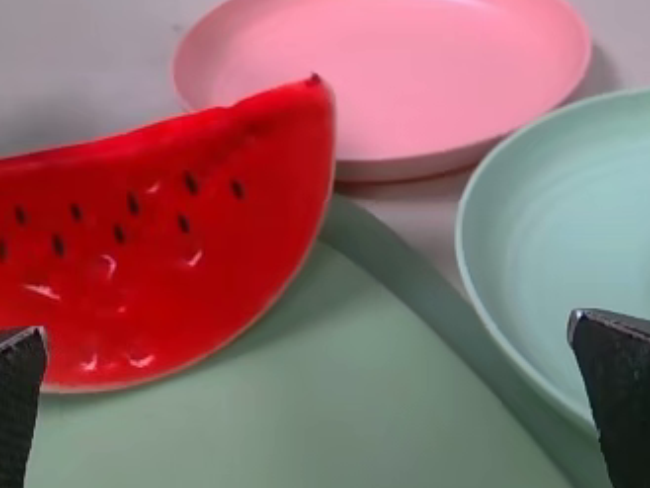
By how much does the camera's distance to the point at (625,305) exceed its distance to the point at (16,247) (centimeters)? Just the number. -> 4.3
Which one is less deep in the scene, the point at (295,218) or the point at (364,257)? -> point at (295,218)
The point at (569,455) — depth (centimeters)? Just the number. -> 21.9
